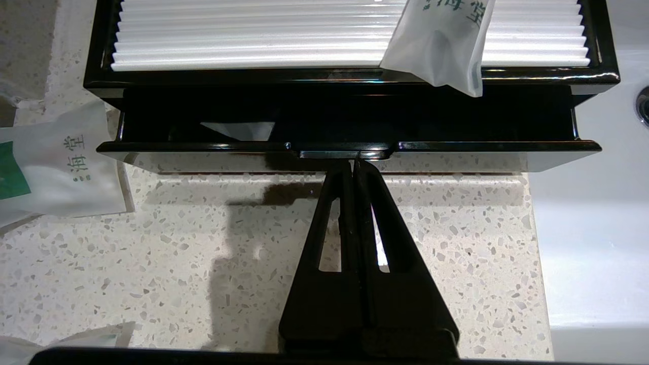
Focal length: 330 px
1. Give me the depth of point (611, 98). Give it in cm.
It's roughly 34.8 centimeters from the lens.
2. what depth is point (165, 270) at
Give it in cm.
18.6 centimeters or so.
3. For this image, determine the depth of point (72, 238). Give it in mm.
Estimated at 191 millimeters.
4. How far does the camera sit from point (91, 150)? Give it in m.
Approximately 0.176 meters.
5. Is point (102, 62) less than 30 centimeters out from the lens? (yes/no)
Yes
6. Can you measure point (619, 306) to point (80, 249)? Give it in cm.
Just about 43.2 centimeters.
